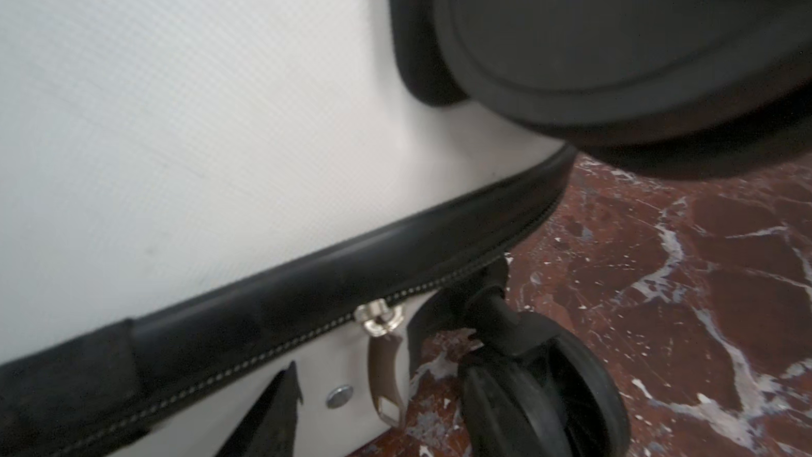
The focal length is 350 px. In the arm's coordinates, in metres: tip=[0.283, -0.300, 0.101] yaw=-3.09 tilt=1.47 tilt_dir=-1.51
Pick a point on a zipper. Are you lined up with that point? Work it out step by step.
Zipper: at (374, 316)
Where the gripper would land, going straight down: below the picture
Error right in the picture ≈ -0.001 m
Error up in the picture ≈ 0.005 m
Picture right, in the arm's axes = (cos(yaw), sin(yaw)) = (cos(-3.09), sin(-3.09)) = (-0.999, -0.052)
Picture up, in the arm's axes = (-sin(yaw), cos(yaw)) = (0.052, -0.999)
Move = error right * picture right + error up * picture up = -0.001 * (-0.999, -0.052) + 0.005 * (0.052, -0.999) = (0.001, -0.005) m
New position = tip + move = (0.283, -0.300) + (0.001, -0.005) = (0.284, -0.305) m
Distance to move = sqrt(0.001^2 + (-0.005)^2) = 0.005 m
Lined up (within 0.02 m)? 0.005 < 0.02, so yes
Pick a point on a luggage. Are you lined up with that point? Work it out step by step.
Luggage: at (103, 96)
Where the gripper would land, going straight down: below the picture
Error right in the picture ≈ -0.040 m
Error up in the picture ≈ -0.001 m
Picture right, in the arm's axes = (cos(yaw), sin(yaw)) = (cos(-3.09), sin(-3.09)) = (-0.999, -0.052)
Picture up, in the arm's axes = (-sin(yaw), cos(yaw)) = (0.052, -0.999)
Move = error right * picture right + error up * picture up = -0.040 * (-0.999, -0.052) + (-0.001) * (0.052, -0.999) = (0.040, 0.003) m
New position = tip + move = (0.283, -0.300) + (0.040, 0.003) = (0.323, -0.297) m
Distance to move = sqrt(0.040^2 + 0.003^2) = 0.040 m
Lined up (within 0.02 m)? 0.040 >= 0.02, so no
